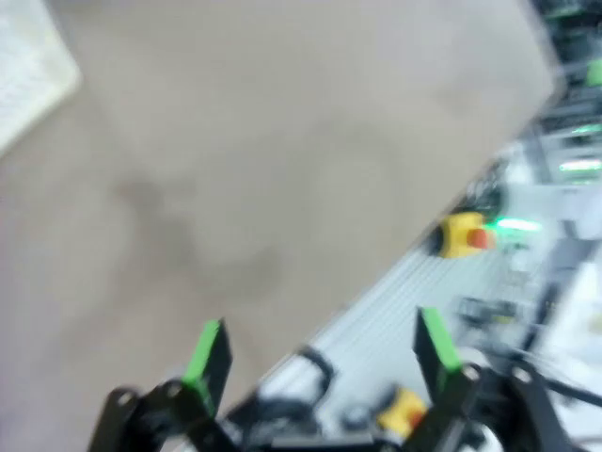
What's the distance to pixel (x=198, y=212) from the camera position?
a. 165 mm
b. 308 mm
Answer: b
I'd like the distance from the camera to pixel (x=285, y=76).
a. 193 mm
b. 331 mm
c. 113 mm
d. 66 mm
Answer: b
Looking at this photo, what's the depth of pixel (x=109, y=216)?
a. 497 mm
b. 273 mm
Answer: b
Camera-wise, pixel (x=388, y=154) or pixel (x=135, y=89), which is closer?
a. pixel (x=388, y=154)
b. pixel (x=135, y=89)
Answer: b
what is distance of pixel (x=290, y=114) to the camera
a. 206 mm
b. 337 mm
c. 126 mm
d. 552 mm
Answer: b
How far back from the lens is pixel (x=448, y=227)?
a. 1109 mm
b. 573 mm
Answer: b
